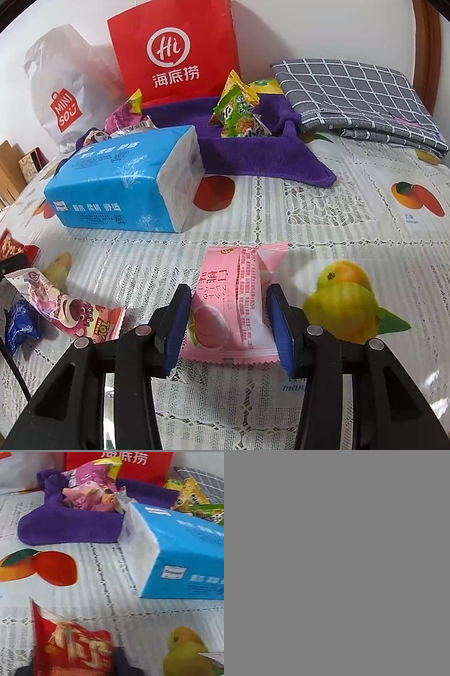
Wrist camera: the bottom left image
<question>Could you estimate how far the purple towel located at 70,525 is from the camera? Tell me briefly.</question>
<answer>Estimated at 20.6 cm.</answer>
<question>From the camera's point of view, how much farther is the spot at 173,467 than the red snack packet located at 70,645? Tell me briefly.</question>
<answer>Something like 41.2 cm.</answer>
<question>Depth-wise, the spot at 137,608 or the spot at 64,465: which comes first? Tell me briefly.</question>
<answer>The spot at 137,608, it seems.</answer>
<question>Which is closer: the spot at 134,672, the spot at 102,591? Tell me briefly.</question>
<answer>The nearer one is the spot at 134,672.</answer>
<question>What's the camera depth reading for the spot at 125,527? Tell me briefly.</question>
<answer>It's about 21.2 cm away.</answer>
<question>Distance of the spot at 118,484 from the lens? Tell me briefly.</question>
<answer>About 38.6 cm from the camera.</answer>
